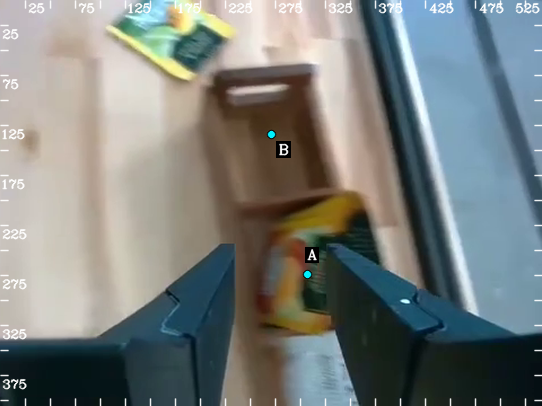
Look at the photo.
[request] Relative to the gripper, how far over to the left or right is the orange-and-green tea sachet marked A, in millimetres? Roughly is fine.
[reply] 21 to the right
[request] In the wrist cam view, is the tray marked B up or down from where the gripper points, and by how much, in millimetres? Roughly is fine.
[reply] 3 up
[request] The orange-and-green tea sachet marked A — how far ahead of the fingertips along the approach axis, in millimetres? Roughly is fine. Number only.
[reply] 84
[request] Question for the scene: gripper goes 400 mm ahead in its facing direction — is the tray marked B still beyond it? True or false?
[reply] False.
